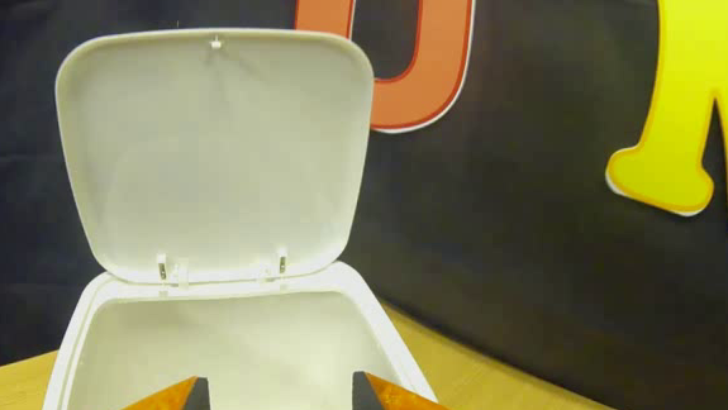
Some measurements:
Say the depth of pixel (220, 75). Approximately 197 millimetres
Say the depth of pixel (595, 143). Approximately 341 millimetres
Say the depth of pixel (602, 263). Approximately 376 millimetres
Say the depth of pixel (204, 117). Approximately 207 millimetres
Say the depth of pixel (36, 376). Approximately 378 millimetres
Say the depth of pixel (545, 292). Approximately 423 millimetres
